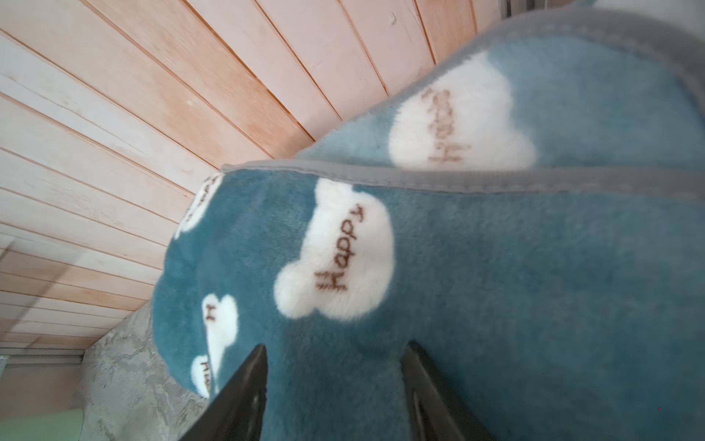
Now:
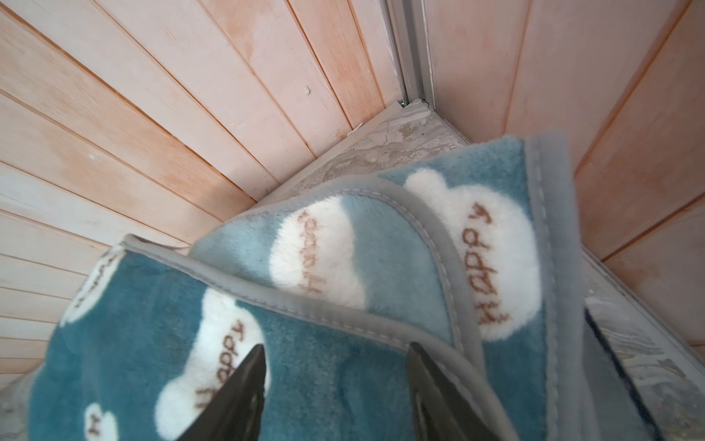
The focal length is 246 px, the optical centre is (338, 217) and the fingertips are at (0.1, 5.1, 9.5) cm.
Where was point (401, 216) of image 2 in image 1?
[595, 42]
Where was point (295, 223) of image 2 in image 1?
[419, 102]
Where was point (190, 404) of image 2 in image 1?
[310, 284]
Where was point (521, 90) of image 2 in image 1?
out of view
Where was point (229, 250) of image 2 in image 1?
[336, 149]
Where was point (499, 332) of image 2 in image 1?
out of view
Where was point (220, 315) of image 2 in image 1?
[335, 202]
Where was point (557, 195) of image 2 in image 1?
out of view
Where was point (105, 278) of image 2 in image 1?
[211, 192]
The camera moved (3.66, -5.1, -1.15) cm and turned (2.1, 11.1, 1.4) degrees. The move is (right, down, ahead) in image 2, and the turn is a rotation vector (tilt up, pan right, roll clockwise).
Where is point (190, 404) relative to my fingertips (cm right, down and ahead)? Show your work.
Same point in image 1: (310, 284)
Lens distortion: small, but non-square pixels can throw off triangulation
Estimated depth ≈ 13.1 cm
Right of the camera ≈ -7.9 cm
Down from the camera ≈ 9.3 cm
Offset = (right, down, depth) - fingertips = (-7.9, 9.3, 13.1) - (0.1, 5.1, 9.5) = (-8.0, 4.2, 3.6) cm
Would the fingertips close on that exact spot? no
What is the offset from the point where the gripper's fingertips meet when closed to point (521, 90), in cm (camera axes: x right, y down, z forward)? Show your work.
Same point in image 1: out of view, so can't triangulate
Estimated depth ≈ 19.8 cm
Right of the camera ≈ 14.8 cm
Down from the camera ≈ -9.5 cm
Offset = (right, down, depth) - fingertips = (14.8, -9.5, 19.8) - (0.1, 5.1, 9.5) = (14.7, -14.6, 10.3) cm
Would the fingertips close on that exact spot? no
